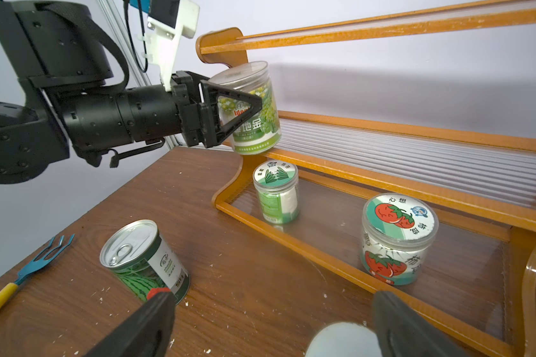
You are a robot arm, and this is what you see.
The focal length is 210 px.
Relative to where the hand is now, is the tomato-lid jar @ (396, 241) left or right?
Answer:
Right.
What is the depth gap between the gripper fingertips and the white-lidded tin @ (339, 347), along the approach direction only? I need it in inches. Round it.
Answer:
2 inches.
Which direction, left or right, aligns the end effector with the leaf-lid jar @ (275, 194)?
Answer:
Right.
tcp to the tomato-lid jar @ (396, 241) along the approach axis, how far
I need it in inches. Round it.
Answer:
5 inches.
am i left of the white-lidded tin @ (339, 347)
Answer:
Yes.
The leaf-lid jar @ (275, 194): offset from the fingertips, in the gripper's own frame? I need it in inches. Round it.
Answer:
Right: 1 inch, then down: 4 inches, then forward: 10 inches.
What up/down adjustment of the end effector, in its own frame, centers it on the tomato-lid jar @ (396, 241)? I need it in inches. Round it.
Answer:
Down: 3 inches.
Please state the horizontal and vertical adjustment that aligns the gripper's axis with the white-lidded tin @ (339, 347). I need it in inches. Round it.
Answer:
Right: 3 inches, then down: 5 inches.
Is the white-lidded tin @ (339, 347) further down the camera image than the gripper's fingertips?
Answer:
Yes.
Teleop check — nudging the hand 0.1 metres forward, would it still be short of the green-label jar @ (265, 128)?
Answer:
Yes.
